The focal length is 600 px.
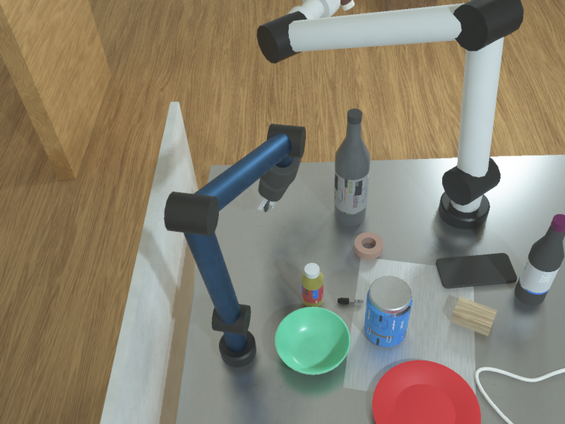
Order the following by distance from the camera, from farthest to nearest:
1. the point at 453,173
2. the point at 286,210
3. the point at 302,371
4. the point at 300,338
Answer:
1. the point at 286,210
2. the point at 453,173
3. the point at 300,338
4. the point at 302,371

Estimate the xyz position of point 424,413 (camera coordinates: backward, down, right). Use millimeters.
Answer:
(-1091, 365, 258)

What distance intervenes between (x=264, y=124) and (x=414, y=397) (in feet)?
5.893

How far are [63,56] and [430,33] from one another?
178.1cm

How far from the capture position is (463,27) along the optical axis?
3.556 feet

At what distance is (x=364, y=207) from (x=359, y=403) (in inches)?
17.89

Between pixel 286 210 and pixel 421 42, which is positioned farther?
pixel 286 210

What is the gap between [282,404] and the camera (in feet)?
3.677

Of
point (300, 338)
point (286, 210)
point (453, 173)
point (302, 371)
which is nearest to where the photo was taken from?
point (302, 371)

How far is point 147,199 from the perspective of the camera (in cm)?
243.9

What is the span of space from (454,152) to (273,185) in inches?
61.77

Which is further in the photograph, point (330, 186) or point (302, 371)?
point (330, 186)

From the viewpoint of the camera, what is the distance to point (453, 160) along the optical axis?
5.031ft

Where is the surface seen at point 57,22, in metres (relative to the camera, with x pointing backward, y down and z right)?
(-2.393, -0.753, -0.893)

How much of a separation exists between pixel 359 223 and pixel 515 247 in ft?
1.139

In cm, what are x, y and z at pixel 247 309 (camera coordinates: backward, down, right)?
(-109.3, 17.6, -6.3)

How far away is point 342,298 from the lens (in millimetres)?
1255

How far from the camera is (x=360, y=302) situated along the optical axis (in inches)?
49.66

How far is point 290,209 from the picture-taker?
144.9cm

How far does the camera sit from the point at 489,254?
1.318 meters

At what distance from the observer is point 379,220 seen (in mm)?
1412

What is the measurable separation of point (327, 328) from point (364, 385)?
0.135 m
